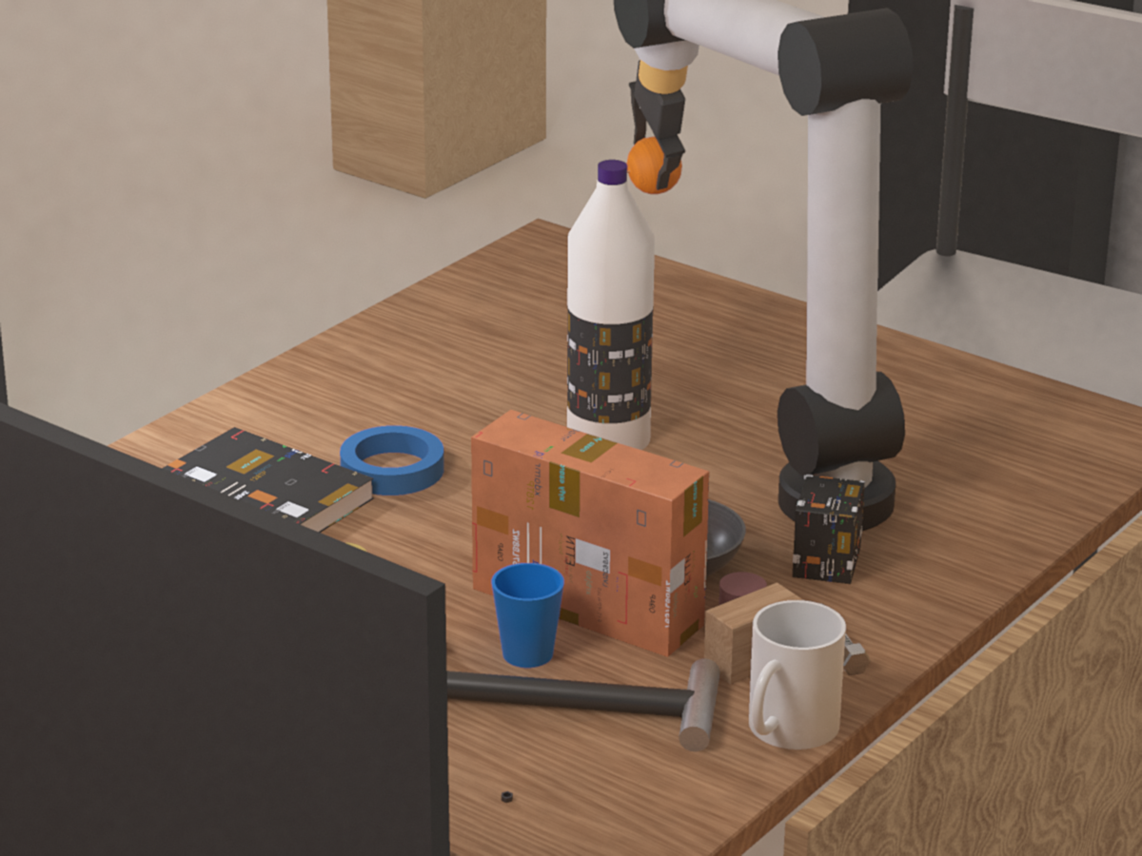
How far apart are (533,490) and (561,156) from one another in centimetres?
286.6

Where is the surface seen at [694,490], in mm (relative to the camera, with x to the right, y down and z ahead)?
(112, 57, 2569)

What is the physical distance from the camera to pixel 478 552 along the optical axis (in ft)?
8.844

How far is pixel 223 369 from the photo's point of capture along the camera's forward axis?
4628 millimetres

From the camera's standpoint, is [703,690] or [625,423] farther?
[625,423]

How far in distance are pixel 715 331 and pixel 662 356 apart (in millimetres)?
88

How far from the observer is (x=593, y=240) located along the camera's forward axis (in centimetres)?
284.9

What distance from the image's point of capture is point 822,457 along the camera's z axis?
9.109ft

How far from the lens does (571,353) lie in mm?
2925

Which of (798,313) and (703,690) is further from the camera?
(798,313)

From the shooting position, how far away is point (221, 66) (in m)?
5.844

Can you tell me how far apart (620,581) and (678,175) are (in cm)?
67.5

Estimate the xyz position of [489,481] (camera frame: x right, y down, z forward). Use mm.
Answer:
(-76, 50, 2651)

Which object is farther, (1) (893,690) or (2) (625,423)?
(2) (625,423)

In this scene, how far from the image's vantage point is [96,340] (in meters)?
4.721

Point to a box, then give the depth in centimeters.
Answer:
(594, 527), 260.1 centimeters

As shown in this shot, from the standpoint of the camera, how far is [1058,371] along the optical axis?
3.626m

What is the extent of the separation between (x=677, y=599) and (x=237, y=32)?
3.652 metres
